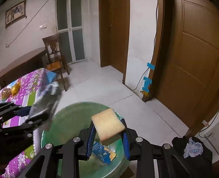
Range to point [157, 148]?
about 64 mm
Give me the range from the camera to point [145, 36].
about 957 mm
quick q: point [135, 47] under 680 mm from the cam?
no
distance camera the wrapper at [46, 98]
about 146 mm
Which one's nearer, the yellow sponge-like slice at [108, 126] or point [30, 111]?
the yellow sponge-like slice at [108, 126]
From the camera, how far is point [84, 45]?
about 2410 mm
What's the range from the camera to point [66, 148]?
about 61 mm
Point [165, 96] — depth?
about 1208 mm
